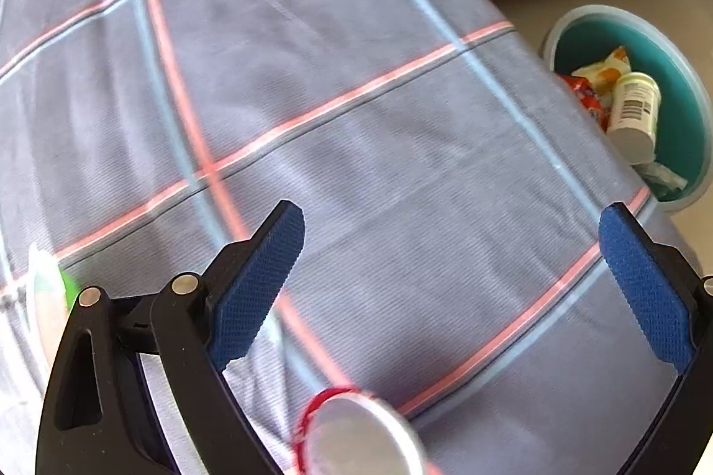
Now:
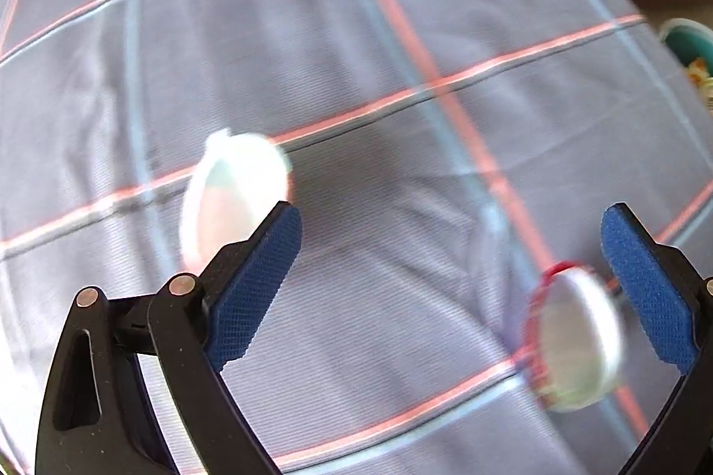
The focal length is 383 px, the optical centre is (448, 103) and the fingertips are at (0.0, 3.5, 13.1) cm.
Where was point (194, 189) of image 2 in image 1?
[29, 296]
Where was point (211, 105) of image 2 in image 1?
[39, 210]
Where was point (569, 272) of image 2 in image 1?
[339, 400]
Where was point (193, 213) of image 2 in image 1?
[33, 316]
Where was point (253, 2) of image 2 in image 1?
[66, 91]
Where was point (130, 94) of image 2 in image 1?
out of view
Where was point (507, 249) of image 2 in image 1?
[283, 360]
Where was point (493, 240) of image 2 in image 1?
[271, 350]
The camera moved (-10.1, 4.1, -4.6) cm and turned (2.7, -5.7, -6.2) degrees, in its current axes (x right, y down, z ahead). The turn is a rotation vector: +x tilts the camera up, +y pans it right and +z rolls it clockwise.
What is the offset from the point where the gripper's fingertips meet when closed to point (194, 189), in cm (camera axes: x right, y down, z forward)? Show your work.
In image 1: (29, 296)
Lens distortion: too large to triangulate
Depth ≈ 14.5 cm
Right of the camera ≈ -11.7 cm
Down from the camera ≈ 3.9 cm
From the fingertips = (right, down, depth) - fingertips = (-11.7, 3.9, 14.5) - (0.0, 3.5, 13.1) = (-11.7, 0.4, 1.4) cm
Between the fingers? no
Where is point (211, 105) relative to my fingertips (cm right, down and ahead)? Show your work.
In image 1: (39, 210)
Lens distortion: too large to triangulate
Depth ≈ 18.1 cm
Right of the camera ≈ -13.0 cm
Down from the camera ≈ 0.1 cm
From the fingertips = (right, down, depth) - fingertips = (-13.0, 0.1, 18.1) - (0.0, 3.5, 13.1) = (-13.0, -3.4, 5.0) cm
Between the fingers? no
